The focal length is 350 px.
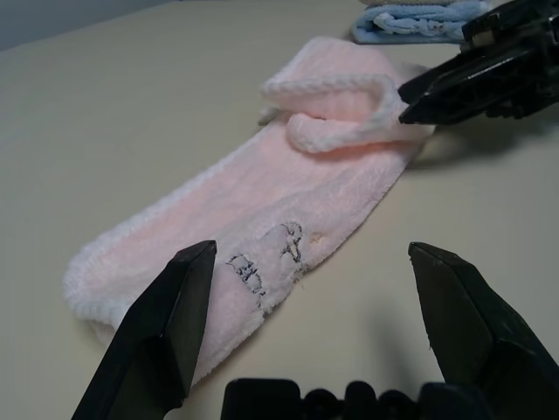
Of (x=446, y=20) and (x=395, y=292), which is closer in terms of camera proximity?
(x=395, y=292)

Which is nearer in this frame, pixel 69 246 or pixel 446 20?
pixel 69 246

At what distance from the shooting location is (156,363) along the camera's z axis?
0.08 metres

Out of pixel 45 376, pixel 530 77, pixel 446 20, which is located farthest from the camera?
pixel 446 20

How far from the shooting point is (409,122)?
0.23 metres

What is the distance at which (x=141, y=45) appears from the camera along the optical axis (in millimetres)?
634

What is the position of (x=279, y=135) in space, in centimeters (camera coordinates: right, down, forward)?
(-0.1, -6.2, 27.7)

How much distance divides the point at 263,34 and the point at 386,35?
22.2 cm

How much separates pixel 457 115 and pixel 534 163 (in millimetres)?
66

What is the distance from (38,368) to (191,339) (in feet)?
0.35

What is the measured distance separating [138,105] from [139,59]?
0.695 feet

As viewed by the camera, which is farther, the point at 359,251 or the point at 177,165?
the point at 177,165

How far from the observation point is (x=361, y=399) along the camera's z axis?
0.201ft

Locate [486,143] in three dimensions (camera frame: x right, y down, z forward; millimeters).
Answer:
(156, -52, 259)

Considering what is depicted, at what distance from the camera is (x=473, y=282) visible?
0.293ft

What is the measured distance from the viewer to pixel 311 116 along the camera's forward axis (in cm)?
27.3

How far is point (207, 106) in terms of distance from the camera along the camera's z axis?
380mm

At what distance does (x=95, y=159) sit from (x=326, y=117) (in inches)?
8.14

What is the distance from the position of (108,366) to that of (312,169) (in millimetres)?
195

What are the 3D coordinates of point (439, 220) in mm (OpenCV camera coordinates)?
(92, 5, 198)

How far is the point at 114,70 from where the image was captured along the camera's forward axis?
537mm

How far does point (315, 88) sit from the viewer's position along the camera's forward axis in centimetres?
25.8

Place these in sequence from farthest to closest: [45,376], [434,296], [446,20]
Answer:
[446,20]
[45,376]
[434,296]
